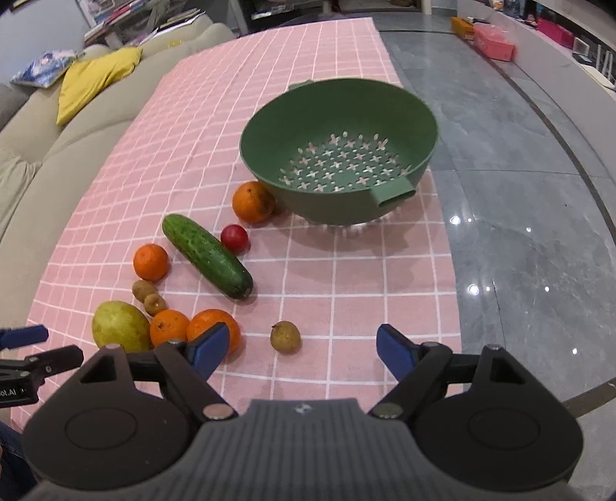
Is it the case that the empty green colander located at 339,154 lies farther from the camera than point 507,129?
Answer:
no
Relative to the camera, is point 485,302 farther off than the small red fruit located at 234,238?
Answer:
yes
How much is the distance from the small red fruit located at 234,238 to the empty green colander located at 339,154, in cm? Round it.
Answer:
approximately 17 centimetres
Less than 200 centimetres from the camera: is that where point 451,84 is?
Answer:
yes
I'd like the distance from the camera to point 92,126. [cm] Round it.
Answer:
approximately 69 centimetres
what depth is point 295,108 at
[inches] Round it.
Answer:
approximately 13 inches
